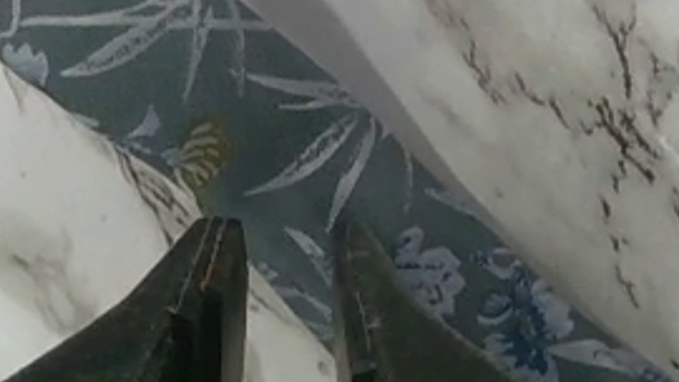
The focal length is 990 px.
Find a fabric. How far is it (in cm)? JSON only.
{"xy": [99, 8], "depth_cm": 16.7}
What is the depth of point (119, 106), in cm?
16.5
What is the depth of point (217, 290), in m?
0.11
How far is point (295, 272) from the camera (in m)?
0.17
